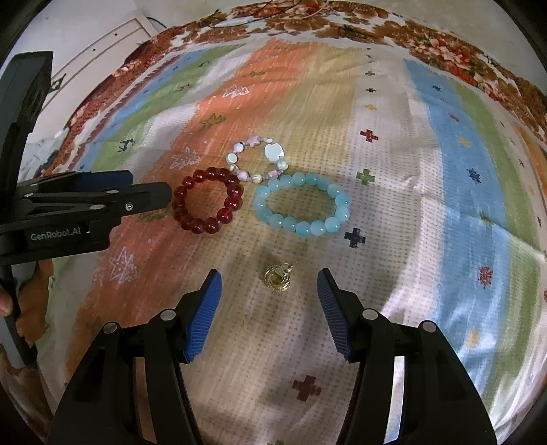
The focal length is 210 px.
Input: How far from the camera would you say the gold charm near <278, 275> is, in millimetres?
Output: 148mm.
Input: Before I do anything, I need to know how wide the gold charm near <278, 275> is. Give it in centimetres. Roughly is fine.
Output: 2cm.
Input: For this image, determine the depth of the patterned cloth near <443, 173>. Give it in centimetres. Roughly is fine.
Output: 16cm.
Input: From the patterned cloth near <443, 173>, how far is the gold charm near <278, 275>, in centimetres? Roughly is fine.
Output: 19cm.
